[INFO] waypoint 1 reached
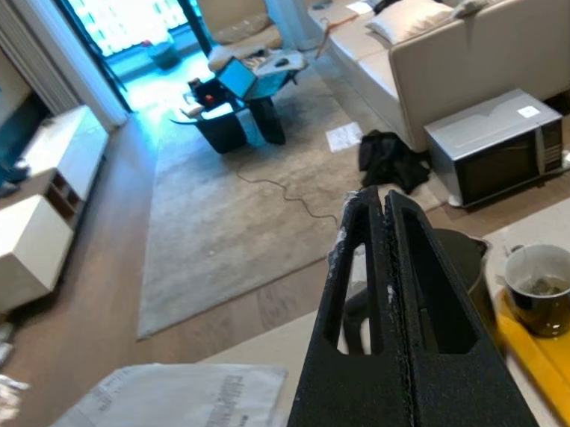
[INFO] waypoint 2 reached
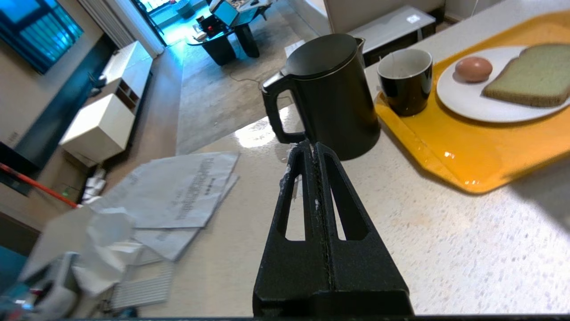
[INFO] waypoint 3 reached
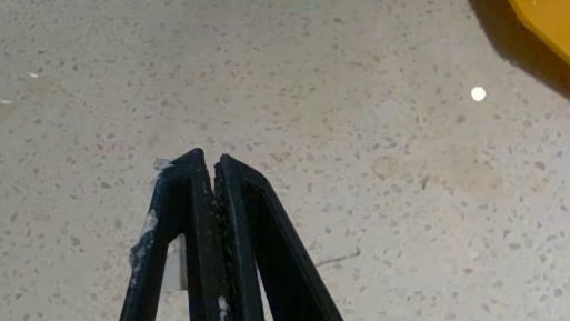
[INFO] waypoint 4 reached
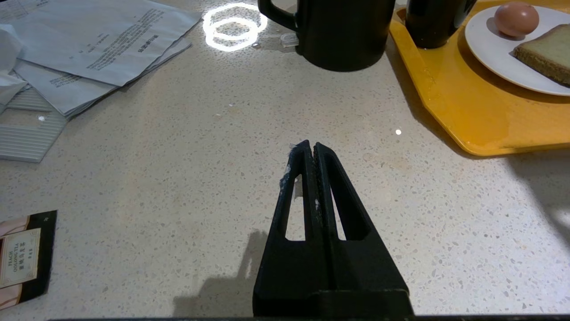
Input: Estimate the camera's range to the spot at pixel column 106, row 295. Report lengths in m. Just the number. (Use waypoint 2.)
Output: 0.54
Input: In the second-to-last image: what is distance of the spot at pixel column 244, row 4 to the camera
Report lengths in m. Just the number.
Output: 0.41
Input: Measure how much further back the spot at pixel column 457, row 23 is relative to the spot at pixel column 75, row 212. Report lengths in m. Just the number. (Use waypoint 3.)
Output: 0.07
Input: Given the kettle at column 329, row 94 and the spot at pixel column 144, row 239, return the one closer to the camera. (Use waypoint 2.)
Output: kettle at column 329, row 94
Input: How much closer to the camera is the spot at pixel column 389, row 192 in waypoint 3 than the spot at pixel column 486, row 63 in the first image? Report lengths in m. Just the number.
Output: 1.66
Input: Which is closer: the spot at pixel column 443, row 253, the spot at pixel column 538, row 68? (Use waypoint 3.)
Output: spot at pixel column 443, row 253
